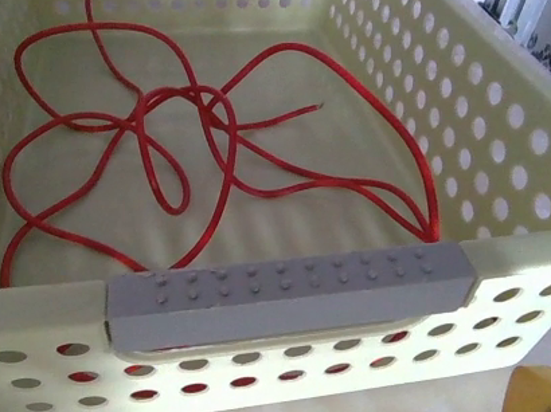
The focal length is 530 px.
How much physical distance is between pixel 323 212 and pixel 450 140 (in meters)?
0.063

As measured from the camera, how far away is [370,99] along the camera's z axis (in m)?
0.198

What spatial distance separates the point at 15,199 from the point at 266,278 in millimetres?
151

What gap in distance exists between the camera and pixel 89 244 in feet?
0.697

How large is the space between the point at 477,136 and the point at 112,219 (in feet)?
0.509

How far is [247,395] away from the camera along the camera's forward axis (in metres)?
0.166

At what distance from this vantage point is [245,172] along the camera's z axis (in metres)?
0.258

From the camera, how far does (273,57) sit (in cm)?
34.2

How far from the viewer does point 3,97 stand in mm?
237

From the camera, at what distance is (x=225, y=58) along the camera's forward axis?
13.28 inches

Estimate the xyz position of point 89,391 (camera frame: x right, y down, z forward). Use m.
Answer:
(-0.051, 0.051, 0.143)

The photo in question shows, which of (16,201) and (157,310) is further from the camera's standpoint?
(16,201)

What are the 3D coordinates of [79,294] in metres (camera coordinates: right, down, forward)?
(-0.039, 0.018, 0.104)

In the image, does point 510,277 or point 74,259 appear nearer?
point 510,277

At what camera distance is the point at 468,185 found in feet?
0.717

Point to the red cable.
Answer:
[198, 105]

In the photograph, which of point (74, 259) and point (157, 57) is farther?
point (157, 57)

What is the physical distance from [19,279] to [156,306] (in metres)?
0.122
